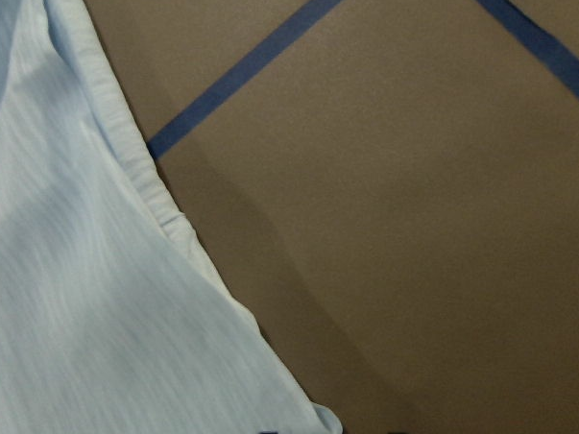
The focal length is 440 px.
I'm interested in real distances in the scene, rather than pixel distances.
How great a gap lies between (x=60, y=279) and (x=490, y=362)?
17.8 centimetres

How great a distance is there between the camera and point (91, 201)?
19.3cm

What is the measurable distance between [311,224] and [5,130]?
6.22 inches

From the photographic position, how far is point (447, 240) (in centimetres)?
16.1

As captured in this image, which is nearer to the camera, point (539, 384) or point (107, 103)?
point (539, 384)

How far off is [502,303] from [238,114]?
0.126 m

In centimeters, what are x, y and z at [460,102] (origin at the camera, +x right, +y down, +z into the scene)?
(6.4, -4.3, 16.6)

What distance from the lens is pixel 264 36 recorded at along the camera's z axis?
0.191m

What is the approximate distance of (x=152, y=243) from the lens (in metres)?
0.181

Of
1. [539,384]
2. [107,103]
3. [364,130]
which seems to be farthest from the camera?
[107,103]

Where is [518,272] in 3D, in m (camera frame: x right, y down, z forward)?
(0.079, 0.019, 0.153)

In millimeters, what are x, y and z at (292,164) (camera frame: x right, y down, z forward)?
(1, -21, 180)

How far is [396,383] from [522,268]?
6.0cm

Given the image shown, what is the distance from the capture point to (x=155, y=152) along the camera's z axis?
0.199 m

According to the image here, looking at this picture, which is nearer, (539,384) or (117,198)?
(539,384)

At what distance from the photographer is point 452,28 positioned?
0.170 m

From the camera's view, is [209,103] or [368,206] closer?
[368,206]

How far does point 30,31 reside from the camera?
21.4 cm

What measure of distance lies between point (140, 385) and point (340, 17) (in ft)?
0.563

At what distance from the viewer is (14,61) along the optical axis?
21.4cm

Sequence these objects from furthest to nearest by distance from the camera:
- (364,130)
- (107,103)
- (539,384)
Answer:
1. (107,103)
2. (364,130)
3. (539,384)

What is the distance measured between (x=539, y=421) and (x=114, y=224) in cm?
17.5

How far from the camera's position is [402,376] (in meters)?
0.159
